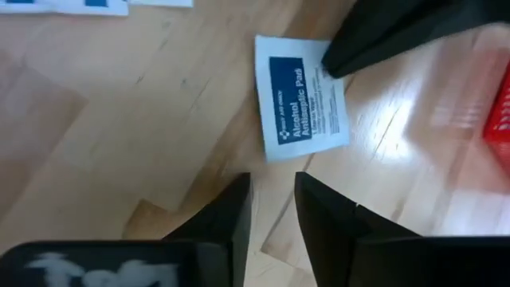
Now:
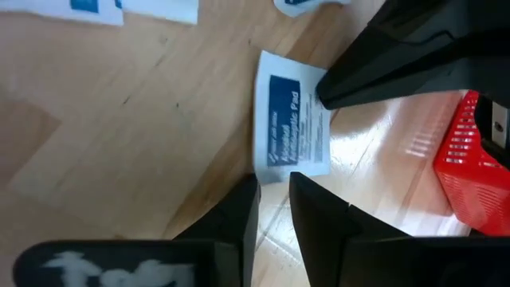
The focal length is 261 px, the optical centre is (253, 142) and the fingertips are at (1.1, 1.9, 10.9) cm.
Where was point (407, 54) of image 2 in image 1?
[406, 3]
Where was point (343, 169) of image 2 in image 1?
[367, 140]
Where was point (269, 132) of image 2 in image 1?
[276, 111]
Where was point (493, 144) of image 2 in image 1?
out of view
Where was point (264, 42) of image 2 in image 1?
[258, 23]
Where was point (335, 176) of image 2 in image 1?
[357, 148]
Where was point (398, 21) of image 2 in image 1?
out of view
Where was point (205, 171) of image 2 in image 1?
[214, 149]
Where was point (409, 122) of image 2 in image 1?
[444, 86]
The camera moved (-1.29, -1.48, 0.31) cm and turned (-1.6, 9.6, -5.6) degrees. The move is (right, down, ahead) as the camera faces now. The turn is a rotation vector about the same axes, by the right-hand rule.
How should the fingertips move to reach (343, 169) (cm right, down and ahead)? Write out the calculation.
Same point in image 1: (367, 140)
Lens distortion: small
With the camera's turn undone = (367, 140) rotated by (1.6, -9.6, 5.6) degrees = (318, 141)
Parallax in y = 141 − 169 = -28 px
Pixels from centre = 141 − 142 = -1 px
Depth = (focal length × move down − pixels from centre × move ahead) ÷ parallax = (261 × (-1.48) − (-1) × 0.31) ÷ (-28) = (-386.28 − (-0.31)) ÷ (-28) = -385.97 ÷ (-28) = 13.8 cm
Right of the camera = (x − centre x) × depth ÷ focal length = (343 − 253) × 13.8 ÷ 261 = 4.8 cm
Down from the camera = (y − centre y) × depth ÷ focal length = (169 − 142) × 13.8 ÷ 261 = 1.4 cm
Offset = (right, down, depth) − fingertips = (4.8, 1.4, 13.8) − (1.1, 1.9, 10.9) = (3.7, -0.5, 2.9) cm
Between the fingers? no
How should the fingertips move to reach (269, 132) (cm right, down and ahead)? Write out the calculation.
Same point in image 1: (276, 111)
Lens distortion: small
With the camera's turn undone = (276, 111) rotated by (1.6, -9.6, 5.6) degrees = (236, 104)
Parallax in x = 236 − 269 = -33 px
Pixels from centre = 236 − 253 = -17 px
Depth = (focal length × move right − pixels from centre × move ahead) ÷ parallax = (261 × (-1.29) − (-17) × 0.31) ÷ (-33) = (-336.69 − (-5.27)) ÷ (-33) = -331.42 ÷ (-33) = 10.0 cm
Right of the camera = (x − centre x) × depth ÷ focal length = (269 − 253) × 10.0 ÷ 261 = 0.6 cm
Down from the camera = (y − centre y) × depth ÷ focal length = (132 − 142) × 10.0 ÷ 261 = -0.4 cm
Offset = (right, down, depth) − fingertips = (0.6, -0.4, 10.0) − (1.1, 1.9, 10.9) = (-0.5, -2.3, -0.9) cm
Between the fingers? no
